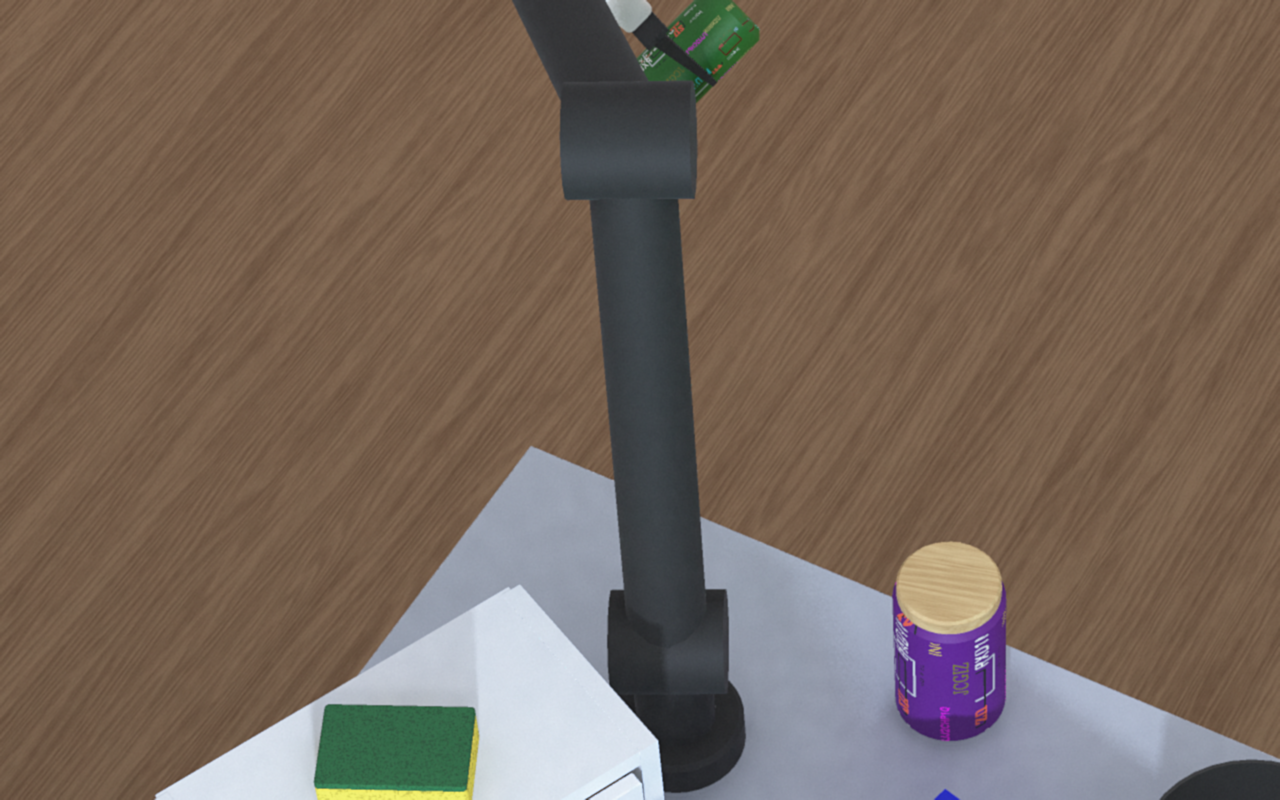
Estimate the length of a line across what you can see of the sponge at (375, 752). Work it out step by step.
Physical size: about 11.2 cm
Edges: (318, 752), (477, 752)
Size in pixels = 477 - 318 = 159 px
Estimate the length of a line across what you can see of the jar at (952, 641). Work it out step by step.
Physical size: about 8.3 cm
Edges: (894, 641), (1005, 641)
Size in pixels = 1005 - 894 = 111 px
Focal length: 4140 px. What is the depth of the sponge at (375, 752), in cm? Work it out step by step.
Depth = focal length * physical size / size in pixels = 4140 * 11.2 / 159 = 291.6 cm
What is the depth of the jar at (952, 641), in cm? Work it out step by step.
Depth = focal length * physical size / size in pixels = 4140 * 8.3 / 111 = 309.6 cm
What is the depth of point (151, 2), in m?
4.974
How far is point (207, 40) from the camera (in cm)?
492.6
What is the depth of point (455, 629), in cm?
301.5
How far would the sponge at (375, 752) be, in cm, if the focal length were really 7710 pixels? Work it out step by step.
Depth = focal length * physical size / size in pixels = 7710 * 11.2 / 159 = 543.1 cm
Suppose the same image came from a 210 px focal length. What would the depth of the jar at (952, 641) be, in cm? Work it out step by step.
Depth = focal length * physical size / size in pixels = 210 * 8.3 / 111 = 15.7 cm
